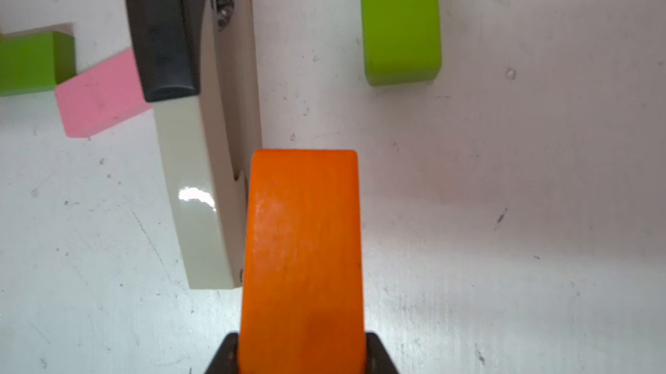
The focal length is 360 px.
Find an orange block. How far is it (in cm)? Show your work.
Pixel: (301, 356)
Edge pixels: (243, 283), (362, 284)
Size in pixels = sqrt((362 - 243)^2 + (284 - 283)^2) = 119 px
Actual size: about 3.0 cm
Depth = focal length * actual size / size in pixels = 360 * 3.0 / 119 = 9.1 cm
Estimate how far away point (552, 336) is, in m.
0.16
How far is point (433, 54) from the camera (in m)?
0.14
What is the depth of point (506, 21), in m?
0.16
